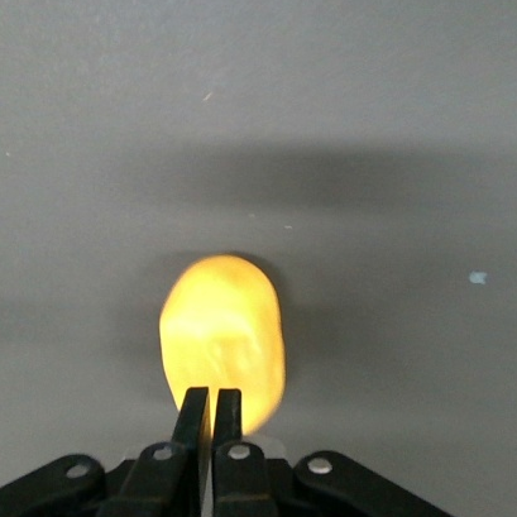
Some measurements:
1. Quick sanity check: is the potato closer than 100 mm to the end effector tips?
yes
